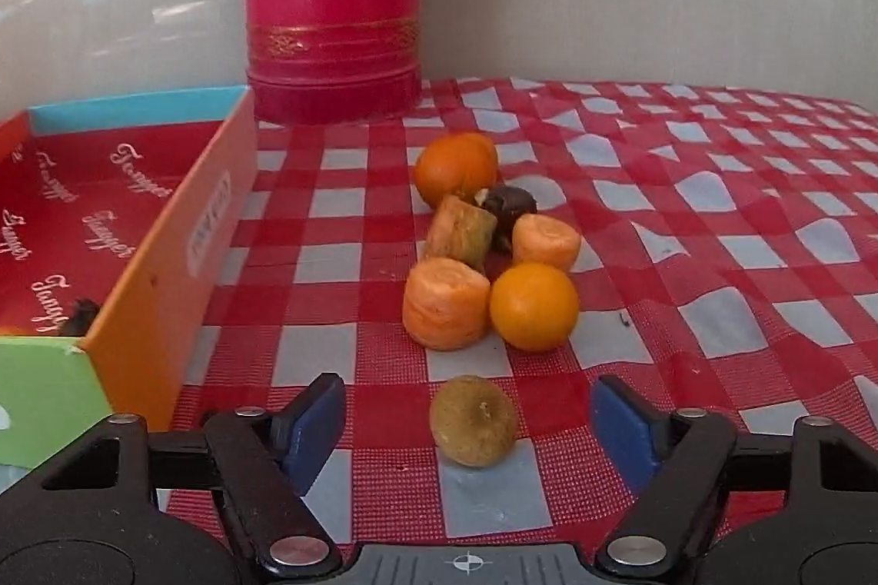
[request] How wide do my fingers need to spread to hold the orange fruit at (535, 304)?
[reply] 33 millimetres
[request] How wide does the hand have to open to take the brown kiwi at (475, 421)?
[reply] 27 millimetres
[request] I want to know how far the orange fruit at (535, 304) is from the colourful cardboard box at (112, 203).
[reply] 262 millimetres
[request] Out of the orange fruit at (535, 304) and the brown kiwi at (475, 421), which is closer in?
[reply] the brown kiwi
